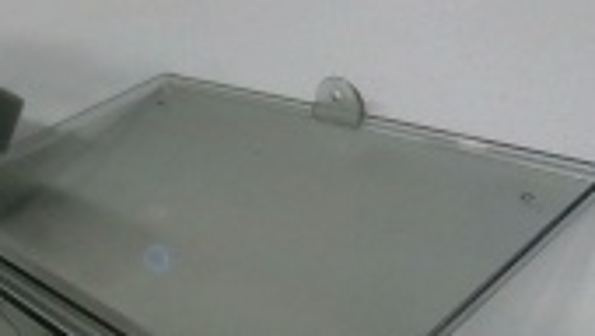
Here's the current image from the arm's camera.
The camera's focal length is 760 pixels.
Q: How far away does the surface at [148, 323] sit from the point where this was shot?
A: 227 mm
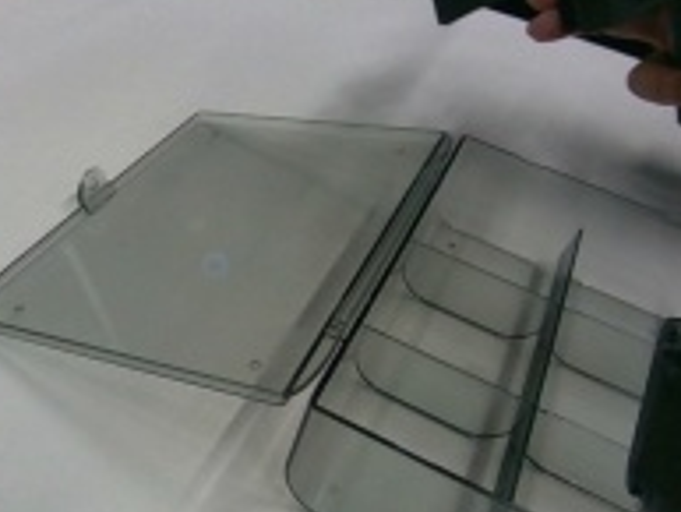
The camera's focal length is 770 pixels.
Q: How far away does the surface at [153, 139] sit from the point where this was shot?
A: 367 mm
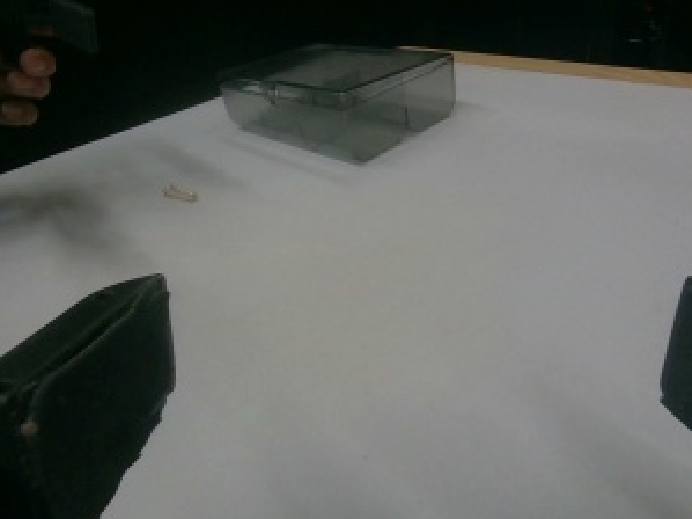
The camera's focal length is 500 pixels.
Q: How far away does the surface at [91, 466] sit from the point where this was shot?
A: 67 mm
